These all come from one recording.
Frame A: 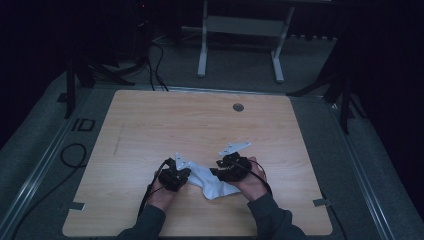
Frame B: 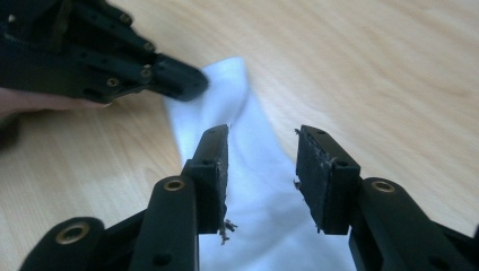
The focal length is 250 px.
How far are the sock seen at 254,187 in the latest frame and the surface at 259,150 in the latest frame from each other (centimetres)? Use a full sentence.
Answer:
The segment joining the sock seen at 254,187 in the latest frame and the surface at 259,150 in the latest frame has a length of 2.7 cm.
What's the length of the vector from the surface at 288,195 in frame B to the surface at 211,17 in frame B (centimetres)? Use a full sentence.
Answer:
A string stretched from the surface at 288,195 in frame B to the surface at 211,17 in frame B would measure 18.9 cm.
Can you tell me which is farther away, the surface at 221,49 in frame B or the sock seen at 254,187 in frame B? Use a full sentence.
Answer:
Comparing the surface at 221,49 in frame B with the sock seen at 254,187 in frame B, the object at greater depth is the surface at 221,49 in frame B.
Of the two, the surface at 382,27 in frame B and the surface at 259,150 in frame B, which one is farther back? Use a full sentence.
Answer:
Depth comparison of the surface at 382,27 in frame B and the surface at 259,150 in frame B: the farther is the surface at 382,27 in frame B.
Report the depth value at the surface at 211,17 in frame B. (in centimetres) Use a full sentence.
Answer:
The estimated depth of the surface at 211,17 in frame B from the camera is 24.5 cm.
